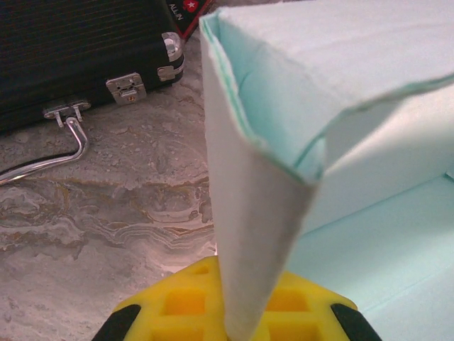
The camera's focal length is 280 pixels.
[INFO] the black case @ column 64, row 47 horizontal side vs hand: Left.
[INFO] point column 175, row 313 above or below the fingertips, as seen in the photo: Below.
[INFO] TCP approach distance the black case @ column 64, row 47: 14.5 centimeters.
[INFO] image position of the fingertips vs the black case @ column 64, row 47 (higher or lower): Lower.
